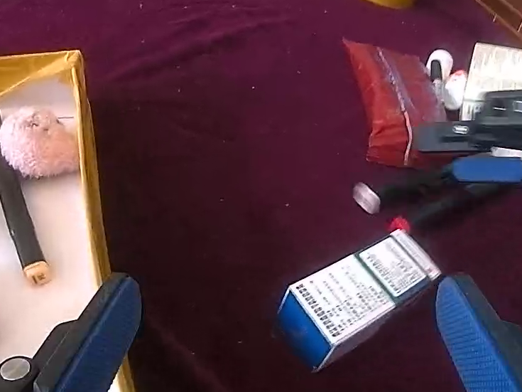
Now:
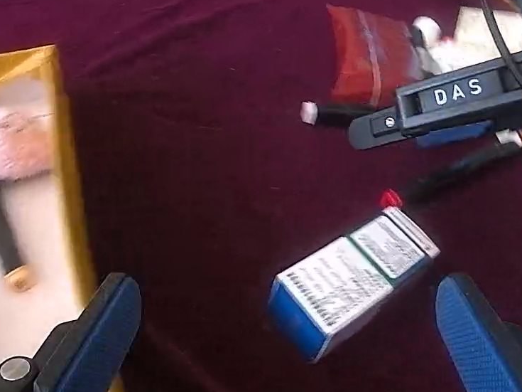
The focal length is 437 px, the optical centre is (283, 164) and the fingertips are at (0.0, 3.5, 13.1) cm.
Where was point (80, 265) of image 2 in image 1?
[99, 264]
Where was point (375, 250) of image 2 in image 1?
[380, 269]
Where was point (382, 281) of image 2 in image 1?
[385, 298]
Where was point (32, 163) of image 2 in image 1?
[57, 162]
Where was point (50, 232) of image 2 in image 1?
[71, 230]
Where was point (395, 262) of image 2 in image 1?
[398, 282]
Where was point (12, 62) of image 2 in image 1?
[39, 62]
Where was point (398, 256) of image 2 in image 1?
[402, 276]
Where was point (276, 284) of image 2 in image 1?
[286, 295]
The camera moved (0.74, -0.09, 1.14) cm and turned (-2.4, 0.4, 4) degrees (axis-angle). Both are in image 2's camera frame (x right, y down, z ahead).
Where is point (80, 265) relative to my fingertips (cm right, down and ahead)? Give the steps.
In image 1: (99, 264)
Lens distortion: too large to triangulate
Depth by eye ≈ 16.2 cm
Right of the camera ≈ -8.3 cm
Down from the camera ≈ 4.1 cm
From the fingertips = (right, down, depth) - fingertips = (-8.3, 4.1, 16.2) - (0.0, 3.5, 13.1) = (-8.3, 0.6, 3.1) cm
If I closed now, would that point be between the fingertips? no
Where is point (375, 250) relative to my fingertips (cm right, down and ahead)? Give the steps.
In image 1: (380, 269)
Lens distortion: small
With the camera's turn undone = (380, 269) rotated by (2.4, -0.4, -4) degrees = (382, 243)
Parallax in x = 382 - 375 = 7 px, too small to triangulate
Depth by eye ≈ 19.8 cm
Right of the camera ≈ 4.3 cm
Down from the camera ≈ 4.0 cm
From the fingertips = (right, down, depth) - fingertips = (4.3, 4.0, 19.8) - (0.0, 3.5, 13.1) = (4.3, 0.5, 6.7) cm
If I closed now, would that point be between the fingertips? no
